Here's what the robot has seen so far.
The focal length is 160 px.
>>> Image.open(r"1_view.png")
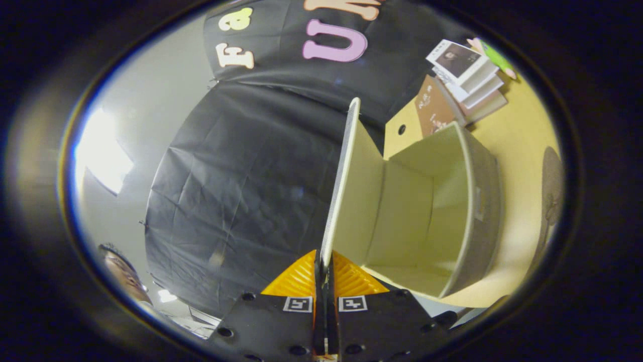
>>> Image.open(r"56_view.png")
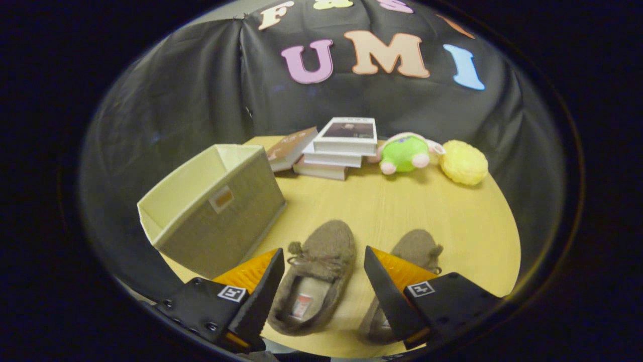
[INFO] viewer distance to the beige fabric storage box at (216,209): 0.210 m
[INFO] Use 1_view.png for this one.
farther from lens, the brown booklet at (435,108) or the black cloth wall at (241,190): the black cloth wall
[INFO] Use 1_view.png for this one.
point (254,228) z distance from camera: 0.735 m
